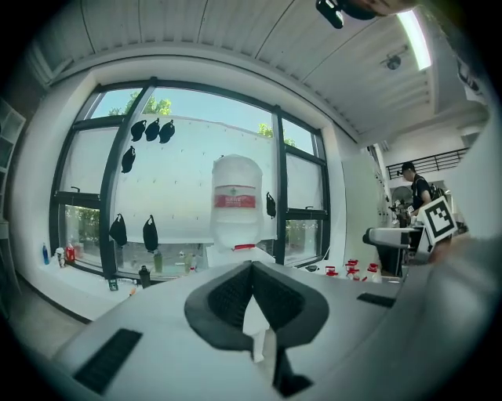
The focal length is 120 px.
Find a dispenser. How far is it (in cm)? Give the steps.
Location: (234, 211)
Endpoints: (236, 155), (236, 246)
Span in pixels = 246 - 155 = 91 px
True span ≈ 43.3 cm
Distance = focal length · true span / span in pixels = 120 · 43.3 / 91 = 57.1 cm
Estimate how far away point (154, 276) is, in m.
0.79
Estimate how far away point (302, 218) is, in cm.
140.5
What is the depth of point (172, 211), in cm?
96.3
